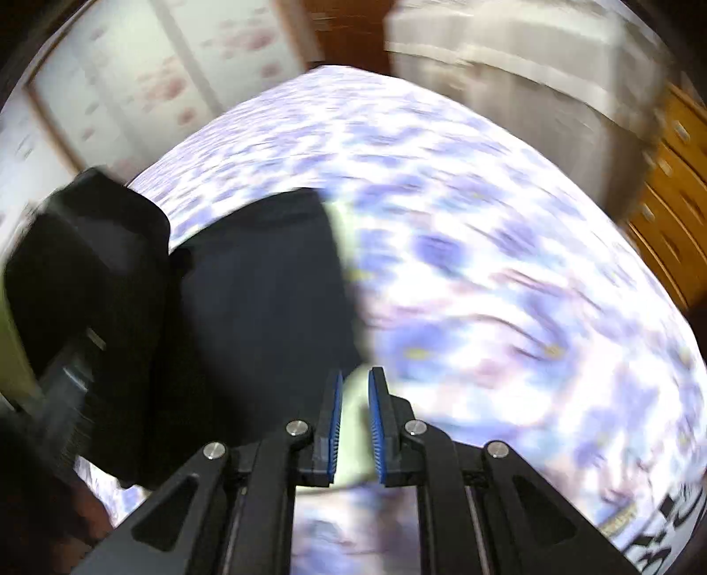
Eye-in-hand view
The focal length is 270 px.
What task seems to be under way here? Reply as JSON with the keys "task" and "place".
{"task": "handling or folding dark cloth", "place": "on a bed"}
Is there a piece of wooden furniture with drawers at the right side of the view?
Yes, there is.
What's the camera depth reading for point [525, 283]? Give it in m.
approx. 0.174 m
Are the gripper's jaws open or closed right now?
Slightly open
Between point [350, 337] and the blue floral sheet seen at [464, 247], what's the distance? Give it in m.
approx. 0.119 m
